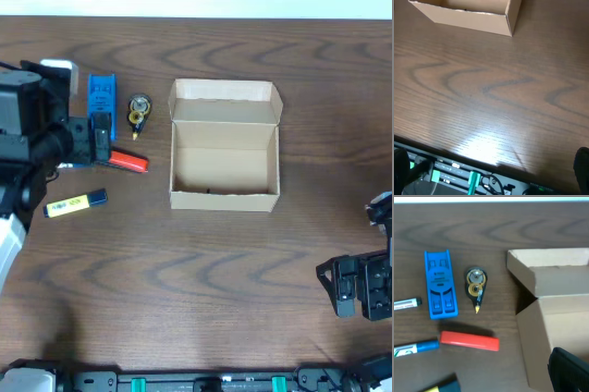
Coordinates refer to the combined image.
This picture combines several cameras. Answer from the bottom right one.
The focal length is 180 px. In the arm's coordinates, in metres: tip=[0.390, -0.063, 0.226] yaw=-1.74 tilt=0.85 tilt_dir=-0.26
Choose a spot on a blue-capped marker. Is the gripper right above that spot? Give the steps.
Blue-capped marker: pixel (412, 350)
Where the gripper would land: (451, 364)
Error right in the picture ≈ -0.068 m
Error up in the picture ≈ 0.022 m
Picture right, in the arm's axes = (cos(yaw), sin(yaw)) = (cos(-1.74), sin(-1.74)) = (-0.168, -0.986)
Picture up, in the arm's axes = (-sin(yaw), cos(yaw)) = (0.986, -0.168)
Move = error right · picture right + error up · picture up = -0.068 · (-0.168, -0.986) + 0.022 · (0.986, -0.168) = (0.033, 0.063) m
Goal = tip + move = (0.390, -0.063) + (0.033, 0.063) = (0.423, 0.000) m
Length of the move = √(0.033² + 0.063²) = 0.071 m
Lined up (within 0.02 m)? 0.071 ≥ 0.02, so no
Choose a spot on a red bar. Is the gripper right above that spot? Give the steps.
Red bar: pixel (469, 340)
Where the gripper would land: (451, 364)
Error right in the picture ≈ 0.028 m
Error up in the picture ≈ 0.036 m
Picture right, in the arm's axes = (cos(yaw), sin(yaw)) = (cos(-1.74), sin(-1.74)) = (-0.168, -0.986)
Picture up, in the arm's axes = (-sin(yaw), cos(yaw)) = (0.986, -0.168)
Move = error right · picture right + error up · picture up = 0.028 · (-0.168, -0.986) + 0.036 · (0.986, -0.168) = (0.031, -0.034) m
Goal = tip + move = (0.390, -0.063) + (0.031, -0.034) = (0.421, -0.097) m
Length of the move = √(0.031² + (-0.034)²) = 0.046 m
Lined up (within 0.02 m)? 0.046 ≥ 0.02, so no
